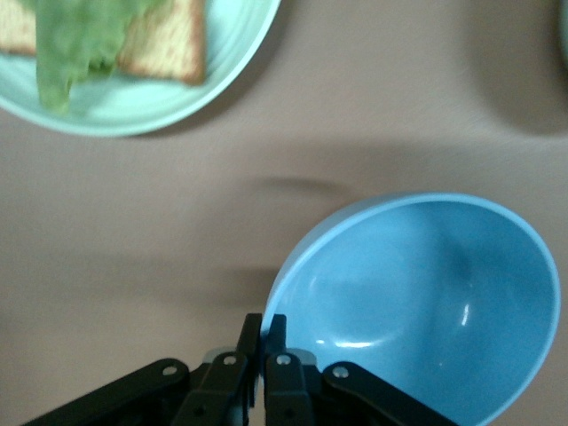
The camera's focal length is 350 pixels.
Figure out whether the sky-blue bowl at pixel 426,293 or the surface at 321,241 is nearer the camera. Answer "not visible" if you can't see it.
The surface at 321,241
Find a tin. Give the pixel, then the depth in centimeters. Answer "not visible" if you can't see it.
not visible
